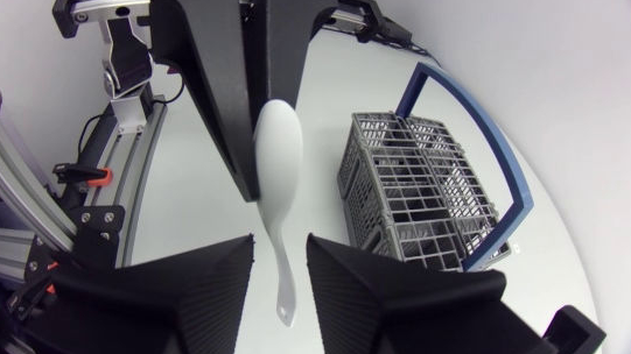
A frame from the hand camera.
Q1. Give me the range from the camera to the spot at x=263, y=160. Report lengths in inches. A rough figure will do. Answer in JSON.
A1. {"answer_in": 3}

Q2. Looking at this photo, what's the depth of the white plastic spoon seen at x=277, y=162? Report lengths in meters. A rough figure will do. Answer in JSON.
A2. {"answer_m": 0.08}

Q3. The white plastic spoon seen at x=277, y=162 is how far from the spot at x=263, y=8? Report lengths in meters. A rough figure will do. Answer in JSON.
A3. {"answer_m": 0.06}

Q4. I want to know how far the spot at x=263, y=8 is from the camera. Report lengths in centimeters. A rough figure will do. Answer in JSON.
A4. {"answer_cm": 8}

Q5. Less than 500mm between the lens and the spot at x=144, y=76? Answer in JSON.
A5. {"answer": true}

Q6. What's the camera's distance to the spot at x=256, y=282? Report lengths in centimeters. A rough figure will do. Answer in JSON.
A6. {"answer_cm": 29}

